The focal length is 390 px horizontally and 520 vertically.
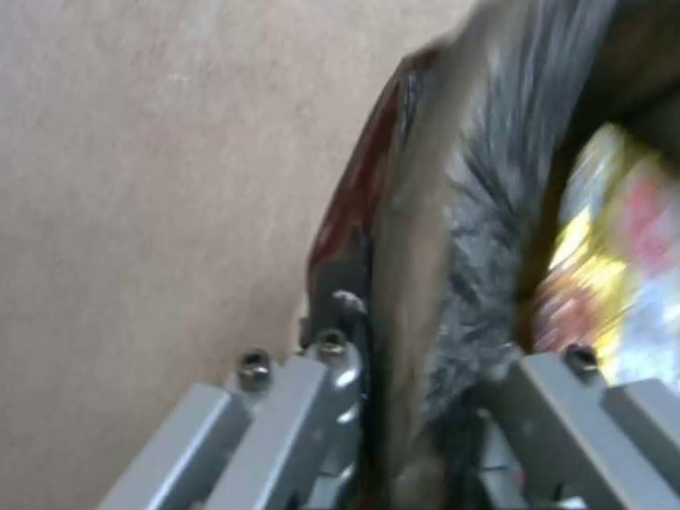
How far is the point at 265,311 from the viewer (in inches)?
15.74

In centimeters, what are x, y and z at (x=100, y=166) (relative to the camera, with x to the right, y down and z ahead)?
(-26.3, -7.3, 42.7)

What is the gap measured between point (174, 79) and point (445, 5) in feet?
1.30

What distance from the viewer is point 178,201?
0.43 meters

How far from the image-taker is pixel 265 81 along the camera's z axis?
0.49 m

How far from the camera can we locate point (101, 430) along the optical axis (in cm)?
33.5

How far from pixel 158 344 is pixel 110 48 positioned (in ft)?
0.98

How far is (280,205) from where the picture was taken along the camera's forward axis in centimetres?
44.1

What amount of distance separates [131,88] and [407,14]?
38.1cm

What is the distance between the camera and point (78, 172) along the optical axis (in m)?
0.42

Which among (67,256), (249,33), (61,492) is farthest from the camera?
(249,33)

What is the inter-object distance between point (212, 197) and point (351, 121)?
0.18 metres

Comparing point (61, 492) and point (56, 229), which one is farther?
point (56, 229)

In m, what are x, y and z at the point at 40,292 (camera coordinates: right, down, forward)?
(-0.292, 0.027, 0.377)

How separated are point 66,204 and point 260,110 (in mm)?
223

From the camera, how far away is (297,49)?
1.693 feet

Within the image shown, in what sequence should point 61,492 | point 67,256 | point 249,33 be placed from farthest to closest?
point 249,33 > point 67,256 > point 61,492

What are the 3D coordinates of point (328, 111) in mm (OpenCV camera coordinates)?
(-15, -135, 490)

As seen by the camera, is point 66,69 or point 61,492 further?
point 66,69

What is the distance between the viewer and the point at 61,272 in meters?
0.39

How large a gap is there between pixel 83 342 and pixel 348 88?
0.36 m

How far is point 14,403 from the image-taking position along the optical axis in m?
0.34
